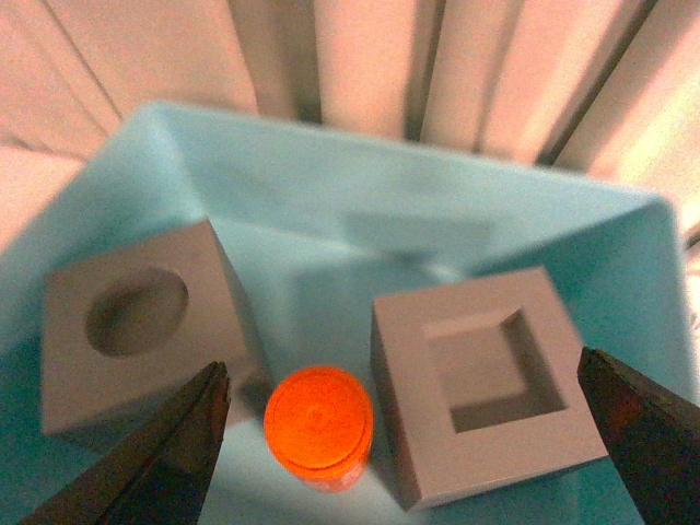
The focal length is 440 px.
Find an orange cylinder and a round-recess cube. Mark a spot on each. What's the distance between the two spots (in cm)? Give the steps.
Orange cylinder: at (318, 426), depth ≈ 17.8 cm
Round-recess cube: at (136, 323), depth ≈ 22.0 cm
Gap across the image ≈ 10.3 cm
Depth gap = 22.0 - 17.8 = 4.2 cm
Straight-line distance = √(gap across the image² + depth gap²) = √(10.3² + 4.2²) = 11.1 cm
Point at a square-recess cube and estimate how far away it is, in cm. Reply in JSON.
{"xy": [483, 376], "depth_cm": 19.6}
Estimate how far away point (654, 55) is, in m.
0.195
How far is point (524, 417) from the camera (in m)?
0.184
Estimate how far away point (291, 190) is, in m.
0.303
